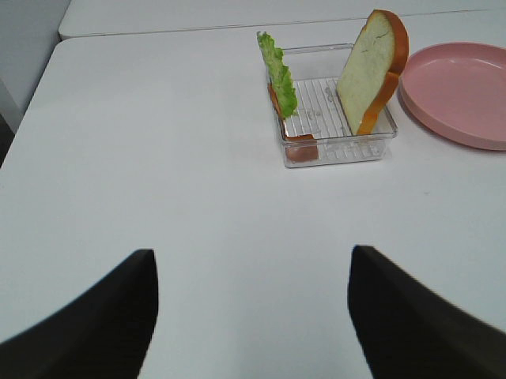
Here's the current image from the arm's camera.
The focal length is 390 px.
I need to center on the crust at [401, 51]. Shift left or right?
right

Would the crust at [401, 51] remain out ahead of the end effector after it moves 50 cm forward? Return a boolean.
false

